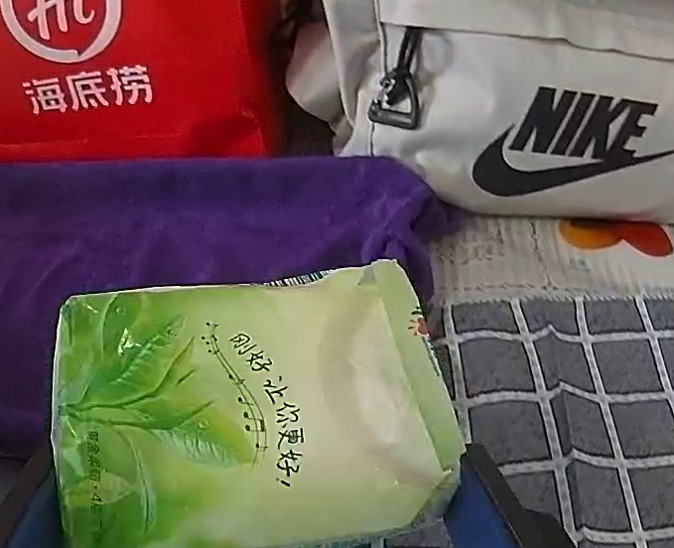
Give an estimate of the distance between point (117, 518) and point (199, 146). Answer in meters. Approximately 0.335 m.
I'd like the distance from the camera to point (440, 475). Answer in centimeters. Approximately 10.1 cm.
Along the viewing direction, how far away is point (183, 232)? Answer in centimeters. Approximately 38.3 cm.
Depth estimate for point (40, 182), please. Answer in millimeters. Approximately 402 mm.
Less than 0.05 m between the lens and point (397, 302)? No.
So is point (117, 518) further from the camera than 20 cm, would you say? No.
